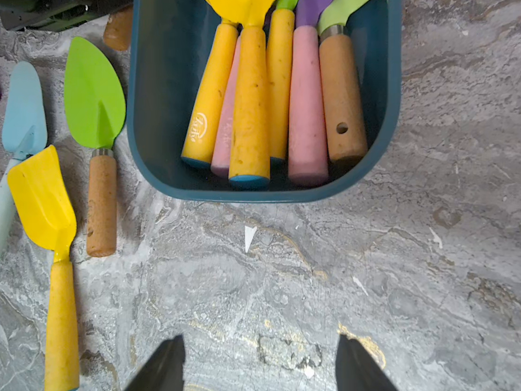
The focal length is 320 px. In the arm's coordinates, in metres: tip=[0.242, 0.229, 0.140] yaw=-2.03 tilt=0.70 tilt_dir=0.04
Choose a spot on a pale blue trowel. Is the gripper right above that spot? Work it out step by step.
Pale blue trowel: at (24, 113)
Going straight down, the gripper lands at: (336, 283)
Gap right in the picture ≈ -0.316 m
Gap up in the picture ≈ 0.142 m
Picture right, in the arm's axes = (cos(yaw), sin(yaw)) = (cos(-2.03), sin(-2.03)) = (-0.443, -0.896)
Picture up, in the arm's axes = (-sin(yaw), cos(yaw)) = (0.896, -0.443)
Move = gap right × picture right + gap up × picture up = -0.316 × (-0.443, -0.896) + 0.142 × (0.896, -0.443) = (0.267, 0.220) m
Goal = tip + move = (0.242, 0.229) + (0.267, 0.220) = (0.509, 0.449) m
Distance to move = √(0.267² + 0.220²) = 0.346 m
Lined up (within 0.02 m)? 0.346 ≥ 0.02, so no
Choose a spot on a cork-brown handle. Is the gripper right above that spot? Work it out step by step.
Cork-brown handle: at (102, 208)
Going straight down, the gripper lands at: (336, 283)
Gap right in the picture ≈ -0.182 m
Gap up in the picture ≈ 0.047 m
Picture right, in the arm's axes = (cos(yaw), sin(yaw)) = (cos(-2.03), sin(-2.03)) = (-0.443, -0.896)
Picture up, in the arm's axes = (-sin(yaw), cos(yaw)) = (0.896, -0.443)
Move = gap right × picture right + gap up × picture up = -0.182 × (-0.443, -0.896) + 0.047 × (0.896, -0.443) = (0.123, 0.142) m
Goal = tip + move = (0.242, 0.229) + (0.123, 0.142) = (0.365, 0.371) m
Distance to move = √(0.123² + 0.142²) = 0.188 m
Lined up (within 0.02 m)? 0.188 ≥ 0.02, so no
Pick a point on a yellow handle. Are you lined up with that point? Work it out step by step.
Yellow handle: at (44, 195)
Going straight down, the gripper lands at: (336, 283)
Gap right in the picture ≈ -0.266 m
Gap up in the picture ≈ 0.059 m
Picture right, in the arm's axes = (cos(yaw), sin(yaw)) = (cos(-2.03), sin(-2.03)) = (-0.443, -0.896)
Picture up, in the arm's axes = (-sin(yaw), cos(yaw)) = (0.896, -0.443)
Move = gap right × picture right + gap up × picture up = -0.266 × (-0.443, -0.896) + 0.059 × (0.896, -0.443) = (0.171, 0.212) m
Goal = tip + move = (0.242, 0.229) + (0.171, 0.212) = (0.413, 0.441) m
Distance to move = √(0.171² + 0.212²) = 0.272 m
Lined up (within 0.02 m)? 0.272 ≥ 0.02, so no
